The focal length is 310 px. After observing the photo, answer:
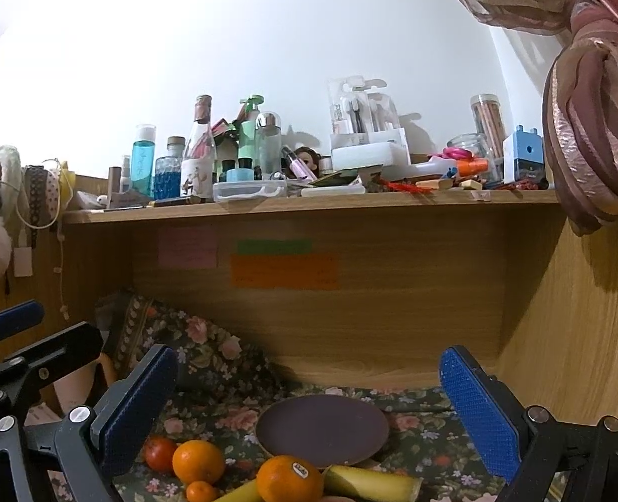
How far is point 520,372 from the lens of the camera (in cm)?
38.3

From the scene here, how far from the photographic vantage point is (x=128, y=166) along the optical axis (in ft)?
1.537

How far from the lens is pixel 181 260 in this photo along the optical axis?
607 millimetres

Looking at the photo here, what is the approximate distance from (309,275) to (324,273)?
2.8 centimetres

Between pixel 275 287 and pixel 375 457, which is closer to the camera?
pixel 375 457

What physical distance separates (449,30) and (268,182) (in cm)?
53.6

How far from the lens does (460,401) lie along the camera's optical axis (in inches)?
3.41

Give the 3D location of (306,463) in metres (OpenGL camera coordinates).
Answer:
(-0.002, -0.207, -0.250)

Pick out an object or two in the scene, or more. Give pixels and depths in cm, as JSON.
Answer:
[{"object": "stickered orange", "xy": [290, 483], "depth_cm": 22.4}, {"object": "dark plate", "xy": [323, 429], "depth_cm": 40.8}]

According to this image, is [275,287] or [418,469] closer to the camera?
[418,469]

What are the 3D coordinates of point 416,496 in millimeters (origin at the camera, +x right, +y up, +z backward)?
(112, -251, -230)

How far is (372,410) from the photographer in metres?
0.433

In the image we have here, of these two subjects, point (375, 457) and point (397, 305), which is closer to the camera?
point (375, 457)

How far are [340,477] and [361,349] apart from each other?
0.291 meters

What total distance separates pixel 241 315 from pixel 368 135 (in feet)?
1.337

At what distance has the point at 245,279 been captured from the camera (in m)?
0.582

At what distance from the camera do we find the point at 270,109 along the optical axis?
22.20 inches

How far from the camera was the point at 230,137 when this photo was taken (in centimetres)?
52.2
